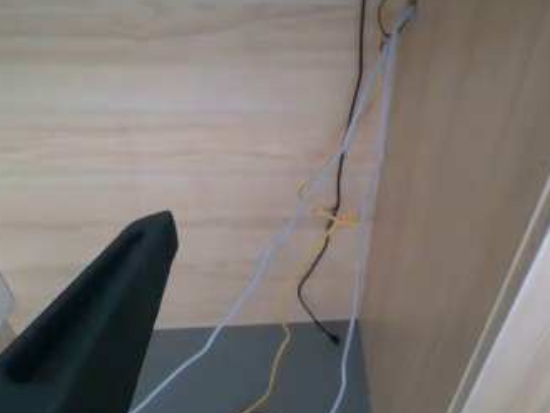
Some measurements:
- How far does the camera sit from the surface at (127,119) (inches)?
= 34.7
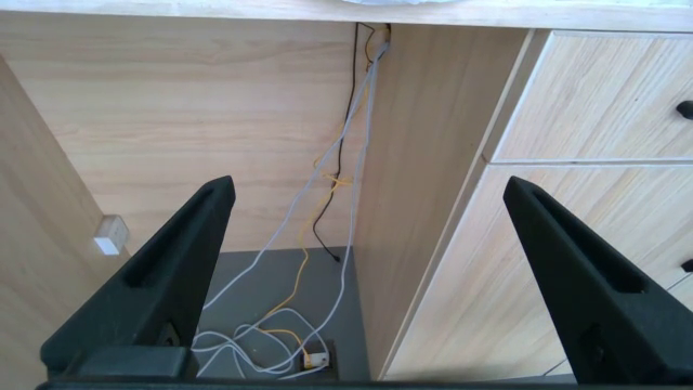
- How far does the camera sit from the surface at (261,278) (inches)?
= 45.1
